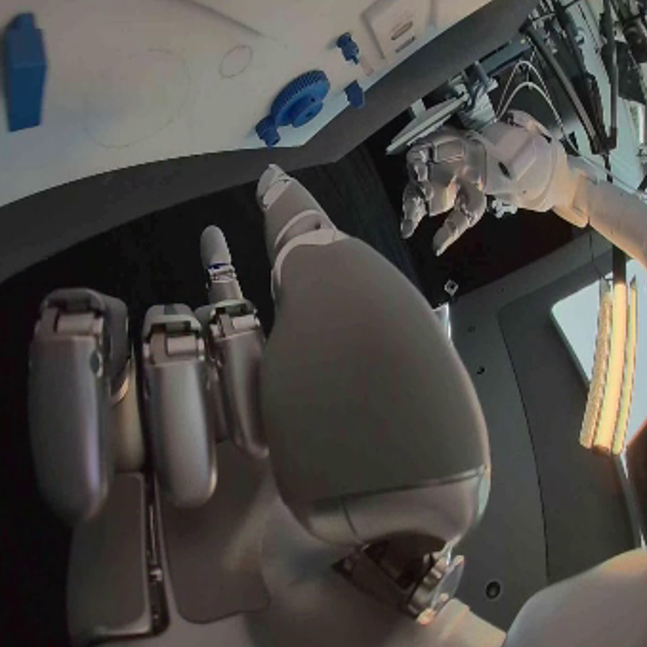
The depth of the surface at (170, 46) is 2.9 inches.
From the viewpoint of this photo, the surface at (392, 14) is 5.4 inches away.
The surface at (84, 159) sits 3.6 inches from the camera.
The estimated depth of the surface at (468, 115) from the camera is 50.0 inches.
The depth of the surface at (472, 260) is 104.7 inches.
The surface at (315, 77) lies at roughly 6.9 inches from the camera.
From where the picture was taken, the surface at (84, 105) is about 2.6 inches away.
